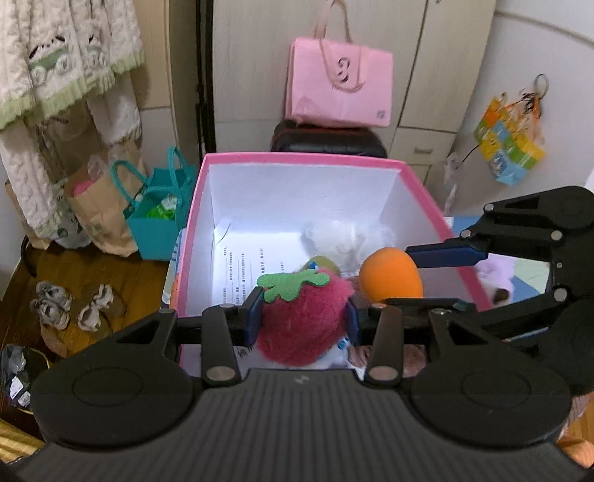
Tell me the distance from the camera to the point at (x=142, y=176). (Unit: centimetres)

85.5 centimeters

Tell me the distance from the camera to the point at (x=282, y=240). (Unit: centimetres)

31.9 centimeters

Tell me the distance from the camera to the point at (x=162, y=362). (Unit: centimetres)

6.0 centimeters

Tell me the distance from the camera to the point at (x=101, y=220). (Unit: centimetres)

73.6 centimeters

